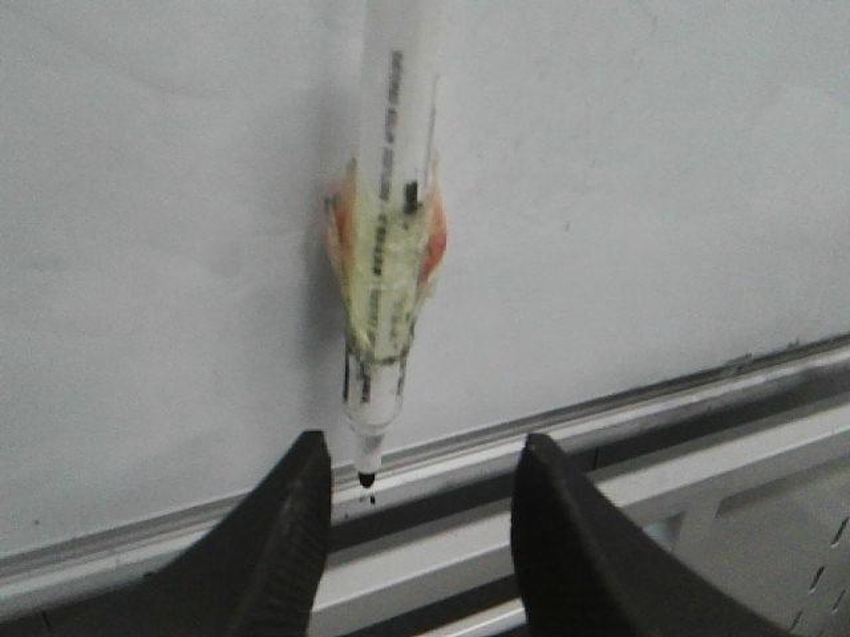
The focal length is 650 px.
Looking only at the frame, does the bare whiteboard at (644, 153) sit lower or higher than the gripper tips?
higher
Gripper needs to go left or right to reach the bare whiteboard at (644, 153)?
right
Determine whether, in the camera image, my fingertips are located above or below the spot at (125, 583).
above
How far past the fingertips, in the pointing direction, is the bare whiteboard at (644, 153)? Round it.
about 0.09 metres
